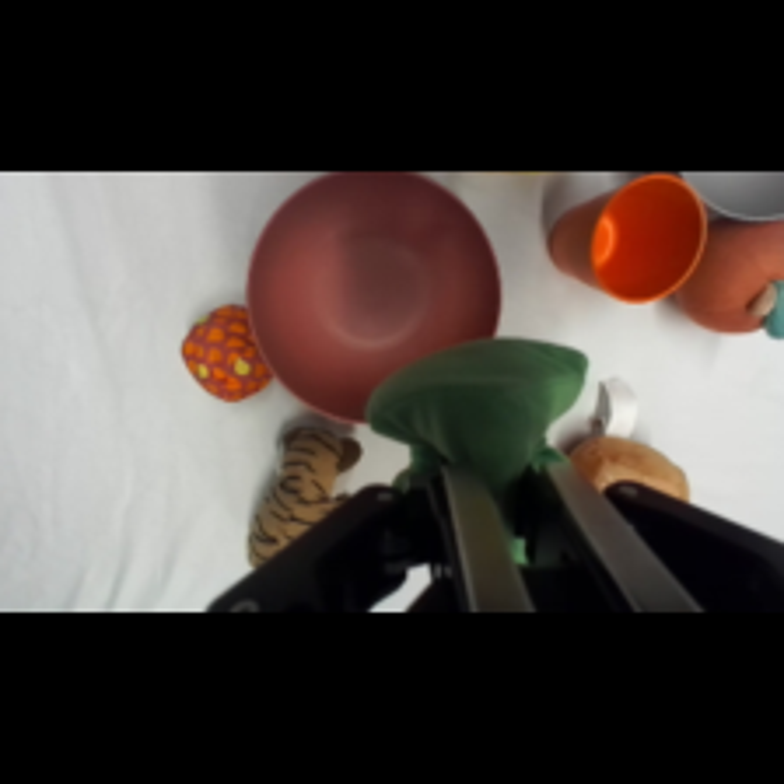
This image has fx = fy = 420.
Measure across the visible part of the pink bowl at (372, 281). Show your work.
Real span ≈ 16.7 cm
Edge pixels: (263, 349), (468, 214)
Span in the image = √((468 − 263)² + (349 − 214)²) = 245 px
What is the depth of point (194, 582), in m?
0.418
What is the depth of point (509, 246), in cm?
34.6
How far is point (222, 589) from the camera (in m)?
0.425
